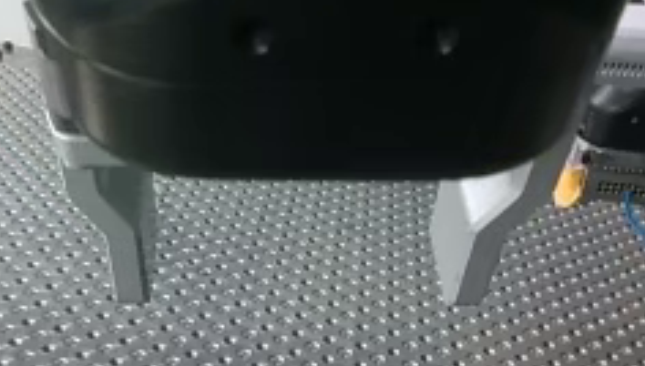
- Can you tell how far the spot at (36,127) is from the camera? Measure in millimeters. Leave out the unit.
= 718
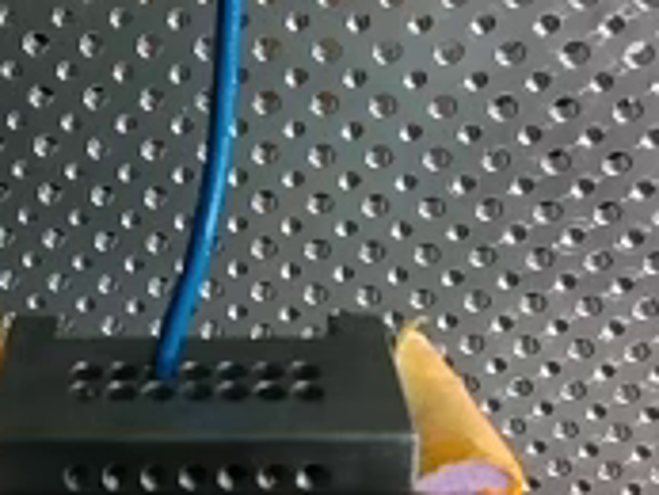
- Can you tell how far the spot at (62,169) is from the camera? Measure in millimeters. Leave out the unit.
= 413
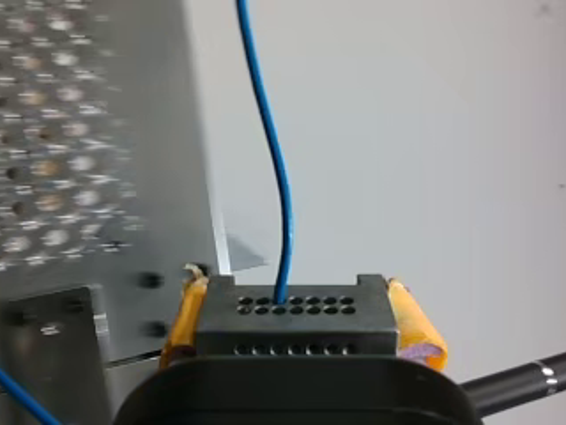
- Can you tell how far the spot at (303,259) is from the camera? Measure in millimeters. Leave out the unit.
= 367
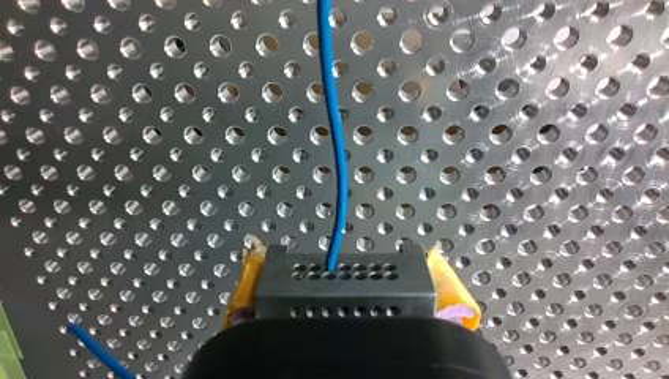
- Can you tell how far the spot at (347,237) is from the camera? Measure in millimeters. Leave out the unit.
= 247
